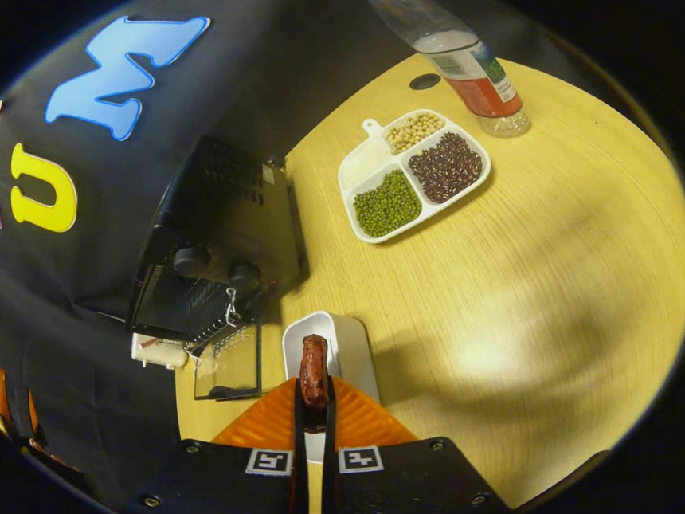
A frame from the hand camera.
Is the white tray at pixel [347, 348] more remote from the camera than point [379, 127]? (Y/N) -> N
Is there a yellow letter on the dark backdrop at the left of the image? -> Yes, there is.
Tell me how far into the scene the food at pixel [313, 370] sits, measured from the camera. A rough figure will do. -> 109 millimetres
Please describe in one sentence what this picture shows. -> A gripper holds a reddish-brown, sausage-like item above a white container on a pale wooden table, with a small black oven, a divided dish of beans and a plastic bottle nearby.
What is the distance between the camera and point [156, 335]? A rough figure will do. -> 358 millimetres
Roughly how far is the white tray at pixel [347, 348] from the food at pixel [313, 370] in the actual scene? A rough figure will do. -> 87 millimetres
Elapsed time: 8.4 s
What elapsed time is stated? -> The stated elapsed time is 8.4 s.
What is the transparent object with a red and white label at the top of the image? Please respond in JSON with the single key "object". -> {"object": "plastic bottle"}
